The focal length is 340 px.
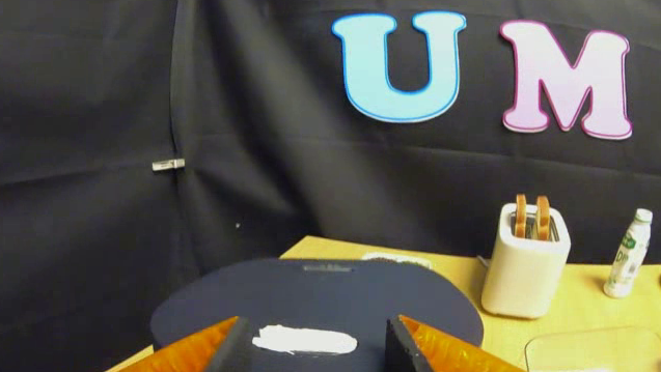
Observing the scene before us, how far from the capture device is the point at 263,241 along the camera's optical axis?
94.7 cm

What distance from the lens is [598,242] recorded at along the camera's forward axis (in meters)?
0.653

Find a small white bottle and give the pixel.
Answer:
(627, 253)

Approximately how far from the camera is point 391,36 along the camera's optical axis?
0.700 m

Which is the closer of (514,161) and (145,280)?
(514,161)

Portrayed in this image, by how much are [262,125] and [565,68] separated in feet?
2.619

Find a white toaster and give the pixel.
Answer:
(525, 268)

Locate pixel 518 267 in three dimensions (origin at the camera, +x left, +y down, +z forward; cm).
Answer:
(-29.4, 14.6, 44.5)

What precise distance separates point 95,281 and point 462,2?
1.254m

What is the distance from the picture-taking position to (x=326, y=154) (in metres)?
0.808

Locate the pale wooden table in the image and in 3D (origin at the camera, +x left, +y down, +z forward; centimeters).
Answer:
(587, 310), at (-49.2, 27.1, 44.5)

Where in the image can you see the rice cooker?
(320, 362)

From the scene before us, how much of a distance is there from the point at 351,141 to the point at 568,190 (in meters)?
0.567

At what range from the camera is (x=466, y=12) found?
64.4 centimetres

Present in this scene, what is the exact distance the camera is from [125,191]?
0.791 m

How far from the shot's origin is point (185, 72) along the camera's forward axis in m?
0.884

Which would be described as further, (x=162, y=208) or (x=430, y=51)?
(x=162, y=208)

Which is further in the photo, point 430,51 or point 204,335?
point 430,51

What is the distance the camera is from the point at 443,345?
0.367 feet

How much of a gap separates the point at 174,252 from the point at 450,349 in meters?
1.027

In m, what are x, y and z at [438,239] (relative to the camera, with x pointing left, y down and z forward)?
(-0.270, 0.153, 0.788)
